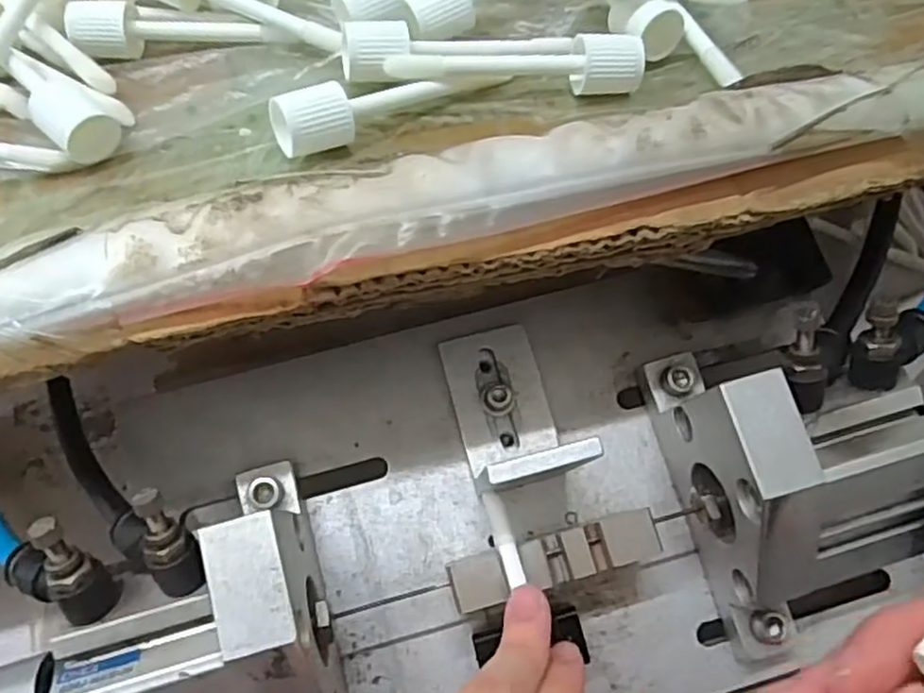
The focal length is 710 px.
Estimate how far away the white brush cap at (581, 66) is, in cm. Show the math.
Edges: (386, 74), (645, 61)
True size ≈ 8.3 cm
Size in the image = √((645 - 386)² + (74 - 61)²) = 259 px
Distance from the camera = focal length × true size / size in the image = 710 × 8.3 / 259 = 22.8 cm
